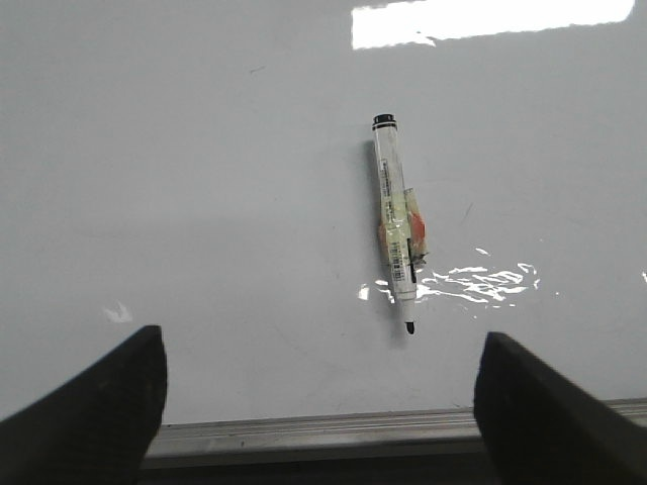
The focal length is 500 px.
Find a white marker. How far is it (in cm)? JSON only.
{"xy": [385, 128], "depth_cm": 31.2}
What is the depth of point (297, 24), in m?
0.344
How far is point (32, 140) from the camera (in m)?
0.344
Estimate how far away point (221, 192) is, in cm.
33.8
